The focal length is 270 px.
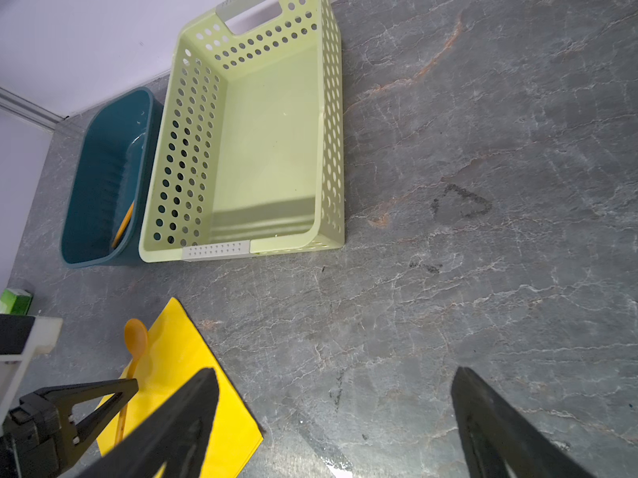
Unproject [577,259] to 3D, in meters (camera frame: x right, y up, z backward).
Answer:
(0.200, -0.014, -0.196)

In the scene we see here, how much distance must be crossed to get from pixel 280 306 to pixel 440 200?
19.5cm

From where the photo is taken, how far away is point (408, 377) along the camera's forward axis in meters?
0.23

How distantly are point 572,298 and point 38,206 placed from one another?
3.022 feet

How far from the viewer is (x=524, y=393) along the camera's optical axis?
0.639ft

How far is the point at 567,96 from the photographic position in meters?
0.22

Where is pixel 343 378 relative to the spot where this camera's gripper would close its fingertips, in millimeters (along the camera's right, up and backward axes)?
(19, -75, -160)

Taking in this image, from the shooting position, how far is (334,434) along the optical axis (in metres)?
0.25

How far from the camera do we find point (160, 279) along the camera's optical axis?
396 mm

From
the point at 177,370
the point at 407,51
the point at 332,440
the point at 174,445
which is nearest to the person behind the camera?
the point at 174,445

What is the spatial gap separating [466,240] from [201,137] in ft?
1.13

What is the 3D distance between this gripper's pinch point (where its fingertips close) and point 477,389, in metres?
0.05

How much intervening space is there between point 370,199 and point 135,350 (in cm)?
36.1

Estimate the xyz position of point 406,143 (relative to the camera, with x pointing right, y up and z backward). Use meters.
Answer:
(0.093, 0.094, -0.274)

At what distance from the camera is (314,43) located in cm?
34.7

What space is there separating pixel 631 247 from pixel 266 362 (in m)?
0.33

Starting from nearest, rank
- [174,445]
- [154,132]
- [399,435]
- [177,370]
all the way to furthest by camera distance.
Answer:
[174,445] < [399,435] < [177,370] < [154,132]

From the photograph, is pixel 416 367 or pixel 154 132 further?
pixel 154 132

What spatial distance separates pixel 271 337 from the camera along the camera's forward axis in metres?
0.30

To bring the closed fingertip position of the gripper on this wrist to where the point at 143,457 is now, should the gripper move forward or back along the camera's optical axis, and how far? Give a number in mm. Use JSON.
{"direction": "back", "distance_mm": 27}

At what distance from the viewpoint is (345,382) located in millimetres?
254

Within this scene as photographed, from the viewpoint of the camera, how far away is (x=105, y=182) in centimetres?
46.0

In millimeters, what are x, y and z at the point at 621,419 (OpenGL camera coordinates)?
(202, -113, -170)

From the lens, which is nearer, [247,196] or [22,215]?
[247,196]

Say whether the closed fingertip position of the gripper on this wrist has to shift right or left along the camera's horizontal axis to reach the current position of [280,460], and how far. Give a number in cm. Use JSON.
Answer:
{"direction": "left", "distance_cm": 4.1}

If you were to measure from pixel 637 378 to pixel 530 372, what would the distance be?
61 millimetres

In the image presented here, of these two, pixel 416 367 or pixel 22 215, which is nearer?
pixel 416 367
